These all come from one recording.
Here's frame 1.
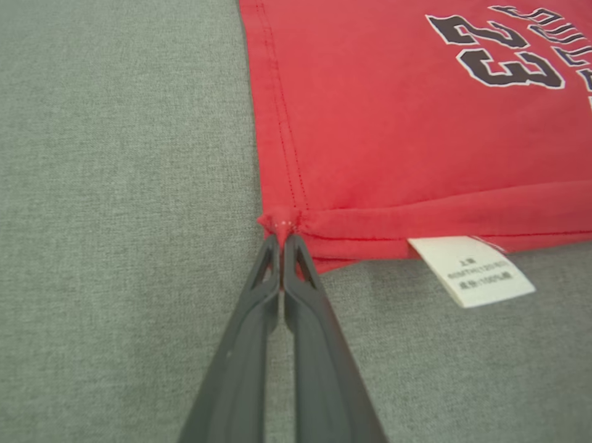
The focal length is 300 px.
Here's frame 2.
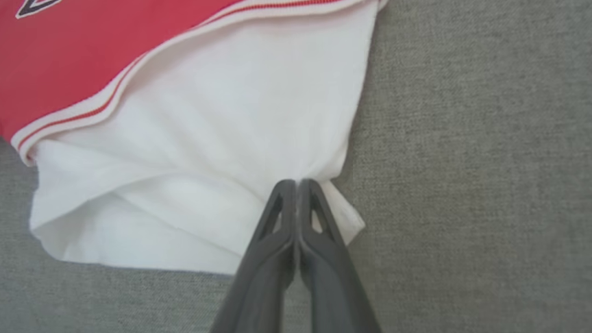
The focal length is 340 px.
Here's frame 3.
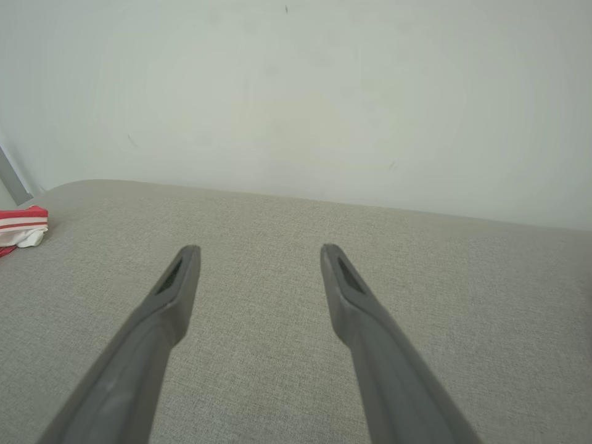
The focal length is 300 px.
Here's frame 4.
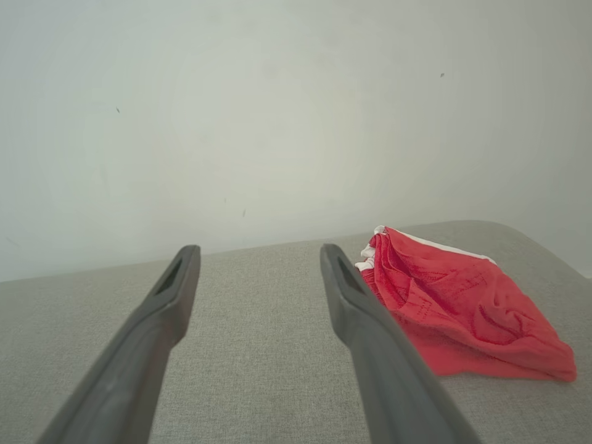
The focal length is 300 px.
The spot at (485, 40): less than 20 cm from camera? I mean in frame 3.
no
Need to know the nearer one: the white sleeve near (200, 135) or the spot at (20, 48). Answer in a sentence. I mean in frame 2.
In the comparison between the white sleeve near (200, 135) and the spot at (20, 48), the closer to the camera is the white sleeve near (200, 135).
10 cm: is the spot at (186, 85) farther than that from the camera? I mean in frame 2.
yes
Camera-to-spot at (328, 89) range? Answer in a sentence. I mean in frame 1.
The scene depth at the spot at (328, 89) is 17.0 cm.
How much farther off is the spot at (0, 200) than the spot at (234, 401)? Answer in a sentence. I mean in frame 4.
The spot at (0, 200) sits deeper in the scene than the spot at (234, 401), by 32.8 cm.
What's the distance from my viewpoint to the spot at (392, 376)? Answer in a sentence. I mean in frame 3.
The picture puts the spot at (392, 376) at a depth of 6.5 cm.
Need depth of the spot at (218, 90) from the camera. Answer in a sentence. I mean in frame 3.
The spot at (218, 90) appears at a camera distance of 53.2 cm.
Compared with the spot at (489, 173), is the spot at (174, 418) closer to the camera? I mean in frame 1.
yes
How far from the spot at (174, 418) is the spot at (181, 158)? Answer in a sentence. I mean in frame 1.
Measured in 3D, the distance from the spot at (181, 158) to the spot at (174, 418) is 10.4 cm.
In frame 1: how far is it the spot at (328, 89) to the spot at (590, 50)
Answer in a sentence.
Measured point to point, the spot at (328, 89) and the spot at (590, 50) are 22.9 cm apart.
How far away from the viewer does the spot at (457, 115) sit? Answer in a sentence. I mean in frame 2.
The scene depth at the spot at (457, 115) is 10.3 cm.
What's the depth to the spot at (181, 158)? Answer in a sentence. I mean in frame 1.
The picture puts the spot at (181, 158) at a depth of 13.6 cm.
